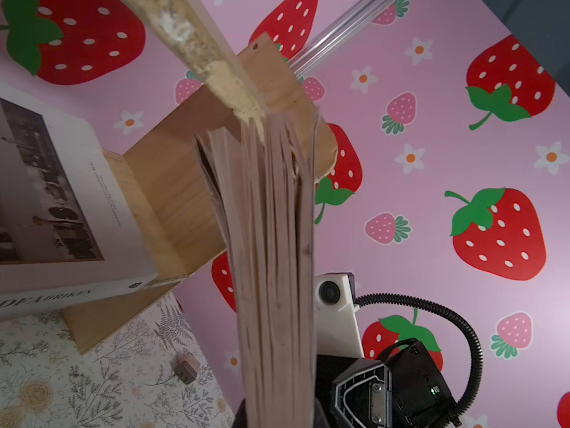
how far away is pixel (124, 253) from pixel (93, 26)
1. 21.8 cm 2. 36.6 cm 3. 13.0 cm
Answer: 2. 36.6 cm
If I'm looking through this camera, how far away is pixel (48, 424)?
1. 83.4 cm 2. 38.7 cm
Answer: 2. 38.7 cm
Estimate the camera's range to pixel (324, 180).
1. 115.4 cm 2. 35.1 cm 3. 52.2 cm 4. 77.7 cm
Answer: 4. 77.7 cm
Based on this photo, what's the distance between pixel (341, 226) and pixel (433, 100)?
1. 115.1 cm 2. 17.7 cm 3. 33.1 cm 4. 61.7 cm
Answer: 3. 33.1 cm
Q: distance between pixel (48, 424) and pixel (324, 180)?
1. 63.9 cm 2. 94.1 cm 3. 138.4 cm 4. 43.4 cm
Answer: 1. 63.9 cm
